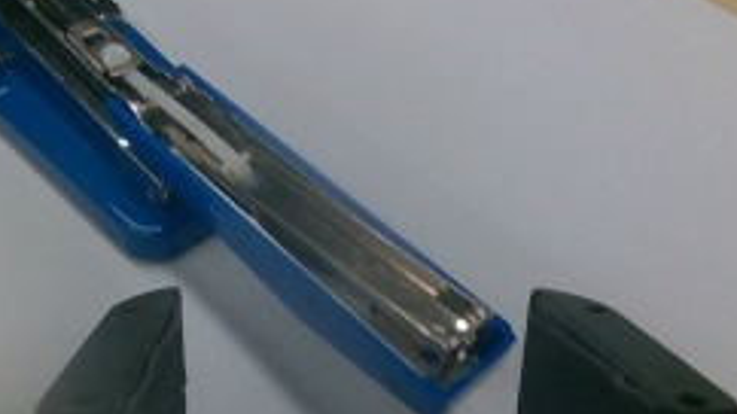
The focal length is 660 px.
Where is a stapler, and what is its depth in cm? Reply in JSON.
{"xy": [159, 156], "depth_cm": 16.2}
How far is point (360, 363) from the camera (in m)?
0.138
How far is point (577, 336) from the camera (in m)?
0.085
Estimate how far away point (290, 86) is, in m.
0.226
